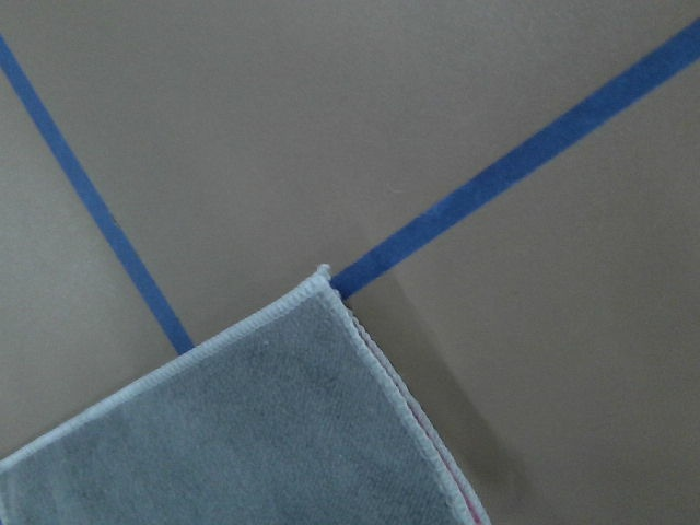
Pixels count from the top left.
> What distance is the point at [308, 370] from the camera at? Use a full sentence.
From the lens, the point at [308, 370] is about 0.197m away.
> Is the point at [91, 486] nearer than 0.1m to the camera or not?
nope
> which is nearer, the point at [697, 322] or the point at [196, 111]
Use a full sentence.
Of the point at [697, 322] and the point at [196, 111], nearest the camera position is the point at [697, 322].
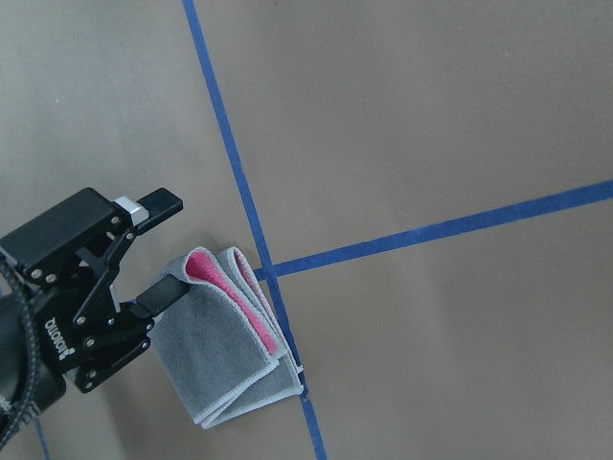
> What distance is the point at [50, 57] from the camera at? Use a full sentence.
From the lens, the point at [50, 57] is about 0.441m away.
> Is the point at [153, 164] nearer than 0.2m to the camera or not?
nope
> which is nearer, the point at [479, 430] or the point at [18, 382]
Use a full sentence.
Of the point at [479, 430] and the point at [18, 382], nearest the camera position is the point at [18, 382].
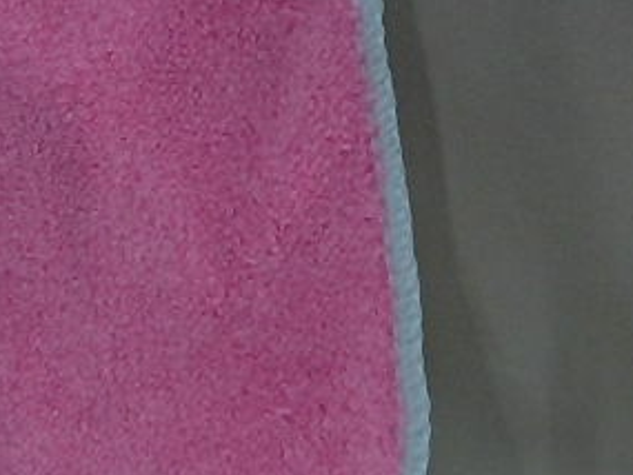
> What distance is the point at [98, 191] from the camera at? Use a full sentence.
From the lens, the point at [98, 191] is about 0.214m away.
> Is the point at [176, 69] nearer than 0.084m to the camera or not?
nope
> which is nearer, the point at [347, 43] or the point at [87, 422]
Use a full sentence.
Of the point at [347, 43] and the point at [87, 422], nearest the camera position is the point at [347, 43].
